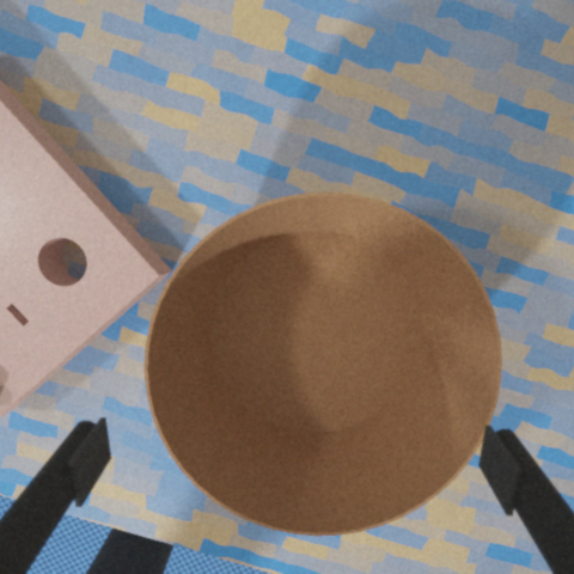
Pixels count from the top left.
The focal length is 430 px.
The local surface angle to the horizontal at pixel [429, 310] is 74°.
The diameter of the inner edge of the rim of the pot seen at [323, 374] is 14.8 centimeters.
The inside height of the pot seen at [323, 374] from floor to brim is 6.4 centimeters.
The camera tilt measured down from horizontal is 81°.
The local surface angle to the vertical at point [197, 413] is 13°.
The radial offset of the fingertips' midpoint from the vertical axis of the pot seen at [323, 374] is 1.6 centimeters.
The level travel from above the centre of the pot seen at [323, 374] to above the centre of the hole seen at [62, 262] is 14.0 centimeters.
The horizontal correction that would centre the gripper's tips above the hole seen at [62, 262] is 12.5 centimeters.
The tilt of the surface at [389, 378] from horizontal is 0°.
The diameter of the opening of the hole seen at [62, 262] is 2.6 centimeters.
